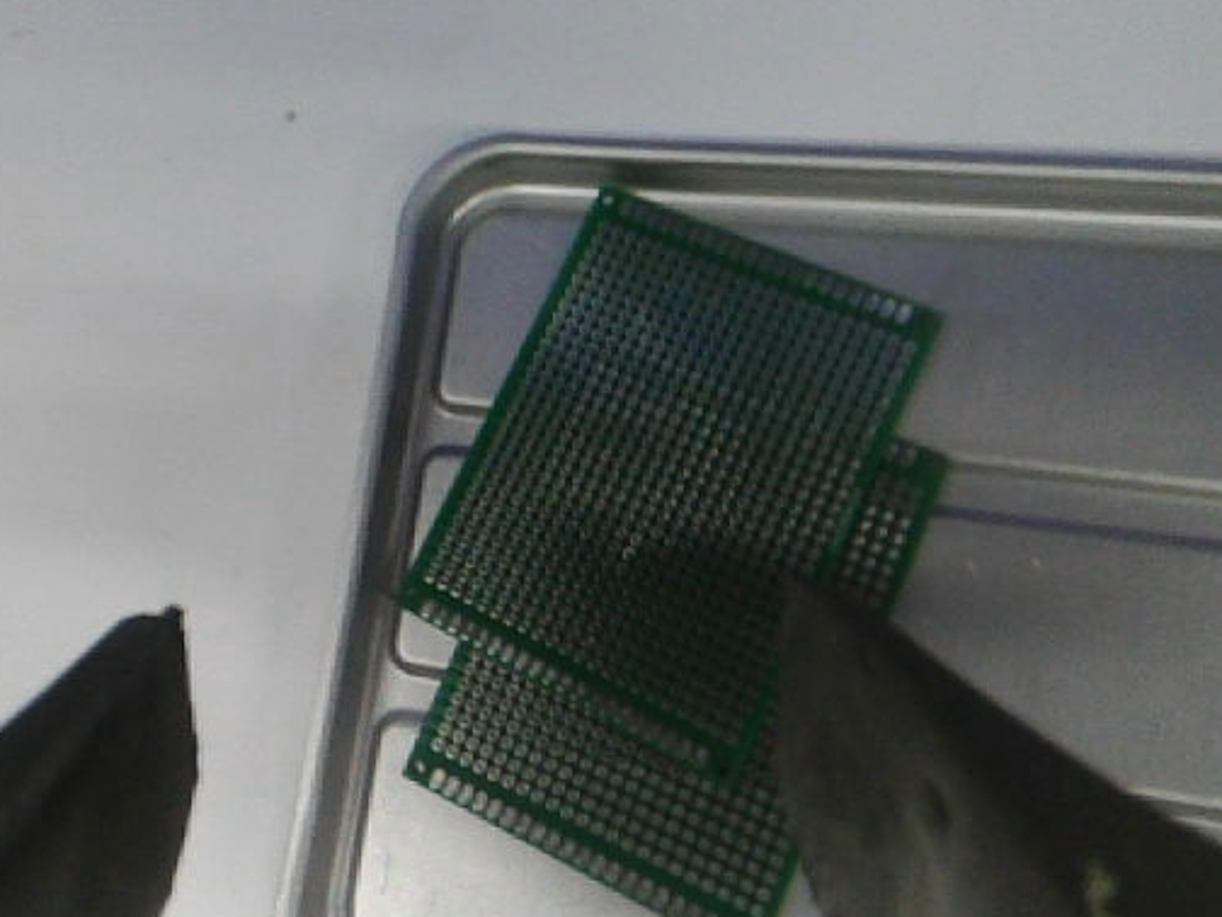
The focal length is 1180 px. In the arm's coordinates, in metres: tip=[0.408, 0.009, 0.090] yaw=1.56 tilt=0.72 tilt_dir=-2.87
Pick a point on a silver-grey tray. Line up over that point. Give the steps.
Silver-grey tray: at (1080, 571)
Where the gripper would land: (596, 712)
Gap right in the image ≈ 0.073 m
Gap up in the image ≈ 0.017 m
Image right, in the arm's axes = (cos(yaw), sin(yaw)) = (cos(1.56), sin(1.56)) = (0.011, 1.000)
Image up, in the arm's axes = (-sin(yaw), cos(yaw)) = (-1.000, 0.011)
Move = gap right · image right + gap up · image up = 0.073 · (0.011, 1.000) + 0.017 · (-1.000, 0.011) = (-0.016, 0.073) m
Target = tip + move = (0.408, 0.009) + (-0.016, 0.073) = (0.392, 0.082) m
Length of the move = √((-0.016)² + 0.073²) = 0.075 m
Lined up before moving (within 0.02 m)? 0.075 ≥ 0.02, so no
